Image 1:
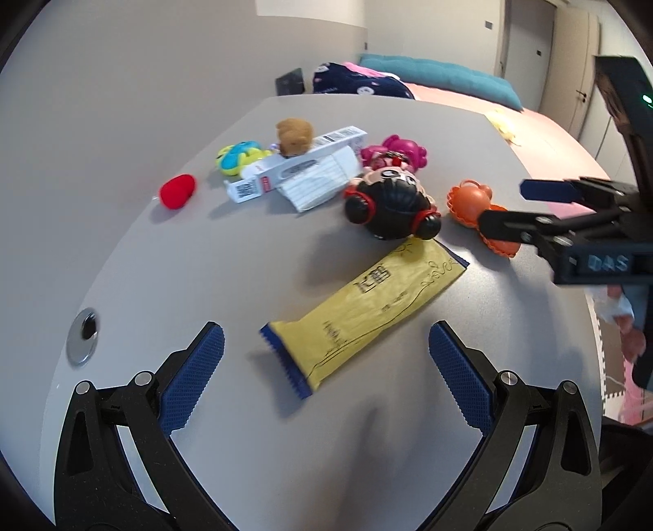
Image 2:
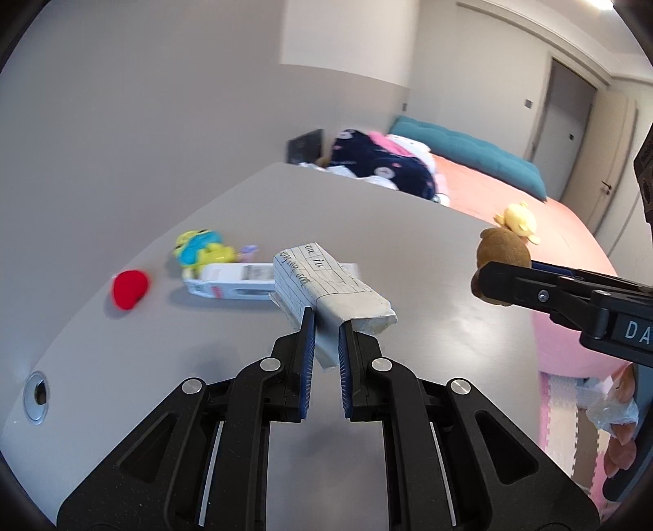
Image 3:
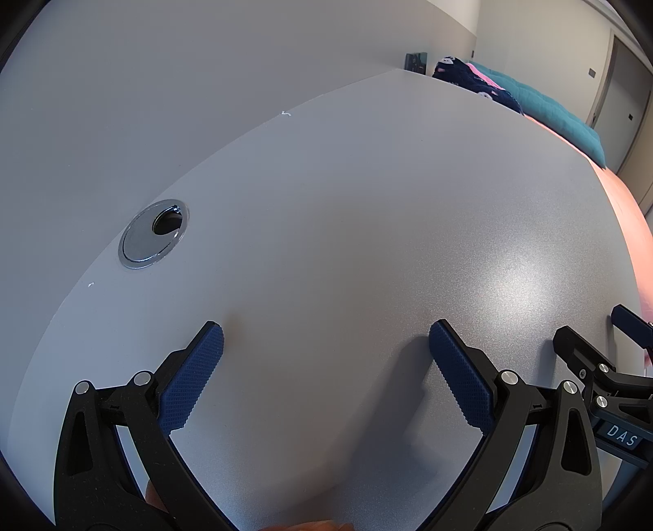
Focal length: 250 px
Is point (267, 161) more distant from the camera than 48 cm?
no

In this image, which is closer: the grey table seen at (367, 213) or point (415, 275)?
Point (415, 275) is the nearer one.

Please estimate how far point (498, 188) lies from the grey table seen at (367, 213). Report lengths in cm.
Straight line: 13.6 cm.

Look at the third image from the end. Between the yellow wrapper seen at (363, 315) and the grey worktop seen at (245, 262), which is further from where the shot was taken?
I'd go with the grey worktop.

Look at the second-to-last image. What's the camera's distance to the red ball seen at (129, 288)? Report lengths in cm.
Its depth is about 19.3 cm.

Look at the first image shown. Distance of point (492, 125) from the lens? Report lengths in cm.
Maybe 36.3 cm.

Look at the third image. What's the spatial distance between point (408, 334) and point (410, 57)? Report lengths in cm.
It's about 67.2 cm.

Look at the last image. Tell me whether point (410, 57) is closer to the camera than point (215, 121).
no

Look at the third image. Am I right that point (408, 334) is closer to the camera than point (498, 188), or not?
yes

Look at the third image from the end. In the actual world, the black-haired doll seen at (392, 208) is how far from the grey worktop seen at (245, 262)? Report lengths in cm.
Estimated: 11.3 cm.

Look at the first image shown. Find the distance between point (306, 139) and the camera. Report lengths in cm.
21.4 cm or so.

